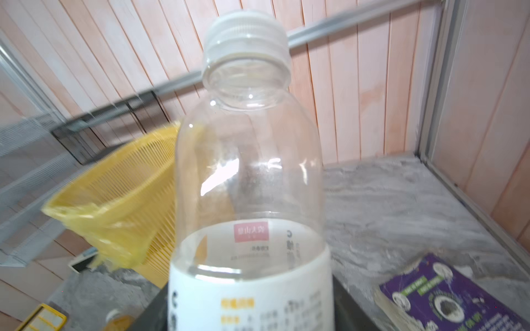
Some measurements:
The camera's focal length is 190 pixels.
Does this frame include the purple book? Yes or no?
yes
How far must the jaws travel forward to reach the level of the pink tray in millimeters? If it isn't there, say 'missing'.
missing
